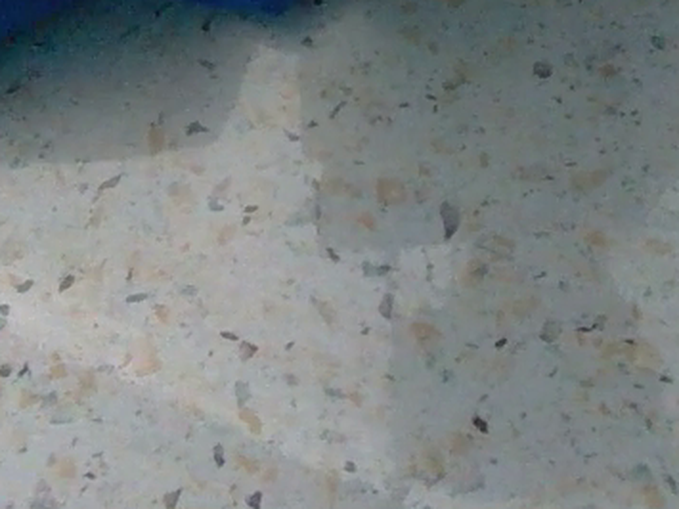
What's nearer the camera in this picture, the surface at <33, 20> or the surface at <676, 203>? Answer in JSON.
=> {"result": "surface at <676, 203>"}
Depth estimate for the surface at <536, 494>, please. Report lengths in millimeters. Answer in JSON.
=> {"result_mm": 80}
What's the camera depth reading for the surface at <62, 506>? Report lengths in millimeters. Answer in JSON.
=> {"result_mm": 92}
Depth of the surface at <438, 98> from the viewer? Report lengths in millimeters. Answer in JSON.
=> {"result_mm": 90}
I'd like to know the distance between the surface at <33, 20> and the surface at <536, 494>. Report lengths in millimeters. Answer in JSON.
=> {"result_mm": 91}
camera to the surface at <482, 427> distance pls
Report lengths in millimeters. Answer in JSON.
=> {"result_mm": 83}
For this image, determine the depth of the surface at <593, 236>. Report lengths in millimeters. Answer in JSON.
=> {"result_mm": 83}
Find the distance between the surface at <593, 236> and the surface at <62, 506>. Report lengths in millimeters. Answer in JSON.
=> {"result_mm": 71}
